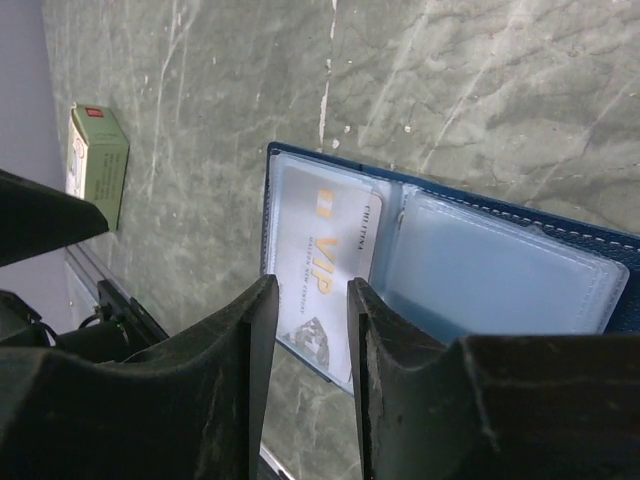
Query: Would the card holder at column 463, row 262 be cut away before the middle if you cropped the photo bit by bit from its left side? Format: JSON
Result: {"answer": "no"}
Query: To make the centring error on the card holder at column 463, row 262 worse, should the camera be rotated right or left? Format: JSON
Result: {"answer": "left"}
